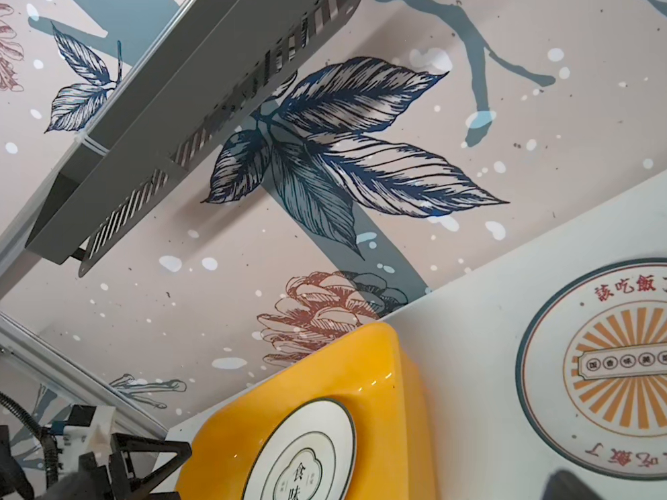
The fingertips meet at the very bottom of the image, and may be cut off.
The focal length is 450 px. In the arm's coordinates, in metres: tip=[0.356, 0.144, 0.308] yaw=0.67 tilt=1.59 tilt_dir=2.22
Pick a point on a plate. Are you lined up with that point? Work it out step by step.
Plate: pixel (654, 351)
Where the gripper would land if lowered straight down: below the image
Offset right in the image: about 0.106 m
Offset up in the image: about 0.213 m
Image right, in the arm's axes = (cos(yaw), sin(yaw)) = (cos(0.67), sin(0.67)) = (0.784, 0.621)
Image up, in the arm's axes = (-sin(yaw), cos(yaw)) = (-0.621, 0.784)
Move = offset right * image right + offset up * image up = 0.106 * (0.784, 0.621) + 0.213 * (-0.621, 0.784) = (-0.049, 0.233) m
New position = tip + move = (0.356, 0.144) + (-0.049, 0.233) = (0.307, 0.377) m
Length of the move = sqrt((-0.049)^2 + 0.233^2) = 0.238 m
Lined up (within 0.02 m)? 0.238 >= 0.02, so no
